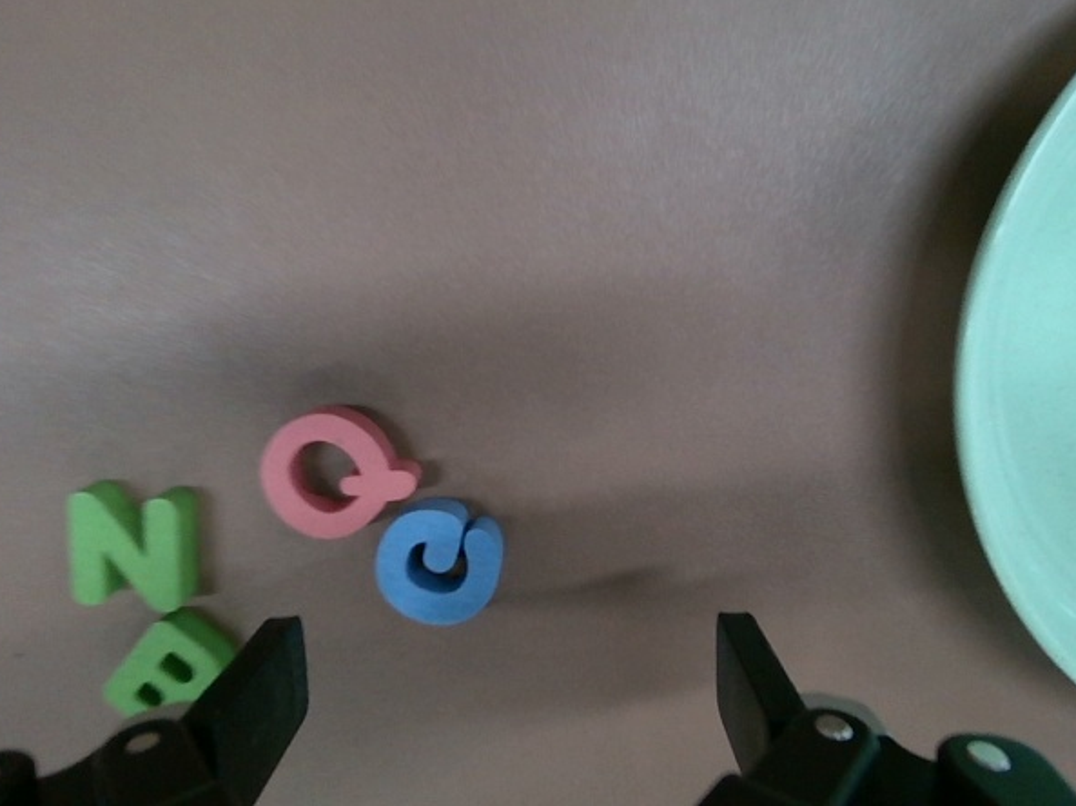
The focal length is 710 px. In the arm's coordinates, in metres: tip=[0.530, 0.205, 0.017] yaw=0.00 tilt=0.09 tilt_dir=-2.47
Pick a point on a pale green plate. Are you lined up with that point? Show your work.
Pale green plate: pixel (1060, 478)
Where the gripper would land: (521, 584)
Gap right in the image ≈ 0.132 m
Gap up in the image ≈ 0.032 m
Image right, in the arm's axes = (cos(yaw), sin(yaw)) = (cos(0.00), sin(0.00)) = (1.000, 0.000)
Image up, in the arm's axes = (-sin(yaw), cos(yaw)) = (0.000, 1.000)
Move = gap right × image right + gap up × image up = 0.132 × (1.000, 0.000) + 0.032 × (0.000, 1.000) = (0.132, 0.032) m
Target = tip + move = (0.530, 0.205) + (0.132, 0.032) = (0.662, 0.237) m
Distance to move = √(0.132² + 0.032²) = 0.136 m
Lined up (within 0.02 m)? 0.136 ≥ 0.02, so no
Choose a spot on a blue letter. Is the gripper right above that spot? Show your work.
Blue letter: pixel (440, 561)
Where the gripper would land: (521, 584)
Gap right in the image ≈ -0.020 m
Gap up in the image ≈ 0.009 m
Image right, in the arm's axes = (cos(yaw), sin(yaw)) = (cos(0.00), sin(0.00)) = (1.000, 0.000)
Image up, in the arm's axes = (-sin(yaw), cos(yaw)) = (0.000, 1.000)
Move = gap right × image right + gap up × image up = -0.020 × (1.000, 0.000) + 0.009 × (0.000, 1.000) = (-0.020, 0.009) m
Target = tip + move = (0.530, 0.205) + (-0.020, 0.009) = (0.510, 0.214) m
Distance to move = √((-0.020)² + 0.009²) = 0.022 m
Lined up (within 0.02 m)? 0.022 ≥ 0.02, so no
